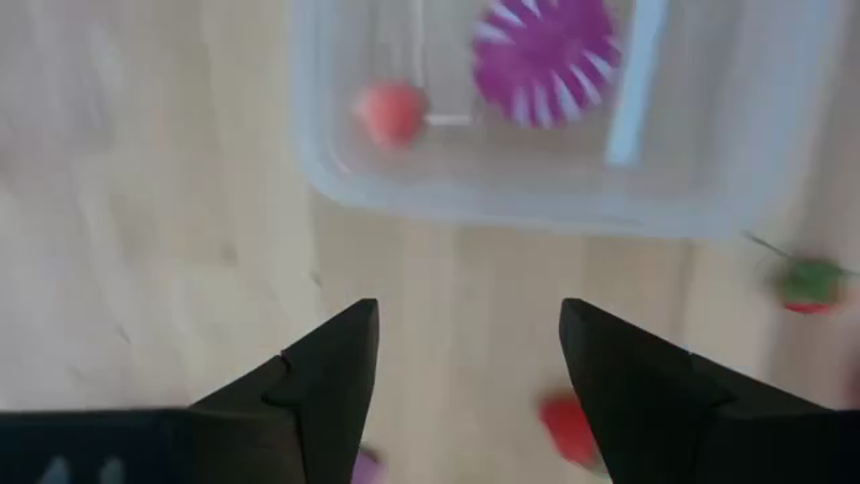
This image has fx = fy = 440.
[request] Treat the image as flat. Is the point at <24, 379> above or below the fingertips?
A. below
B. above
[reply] A
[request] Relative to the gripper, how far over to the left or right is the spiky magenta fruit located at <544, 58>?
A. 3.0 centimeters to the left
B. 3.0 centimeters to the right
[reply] B
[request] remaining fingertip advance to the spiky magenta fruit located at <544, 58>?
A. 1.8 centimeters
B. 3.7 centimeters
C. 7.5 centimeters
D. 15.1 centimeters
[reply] C
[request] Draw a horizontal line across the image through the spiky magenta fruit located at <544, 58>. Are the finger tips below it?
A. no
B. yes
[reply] B
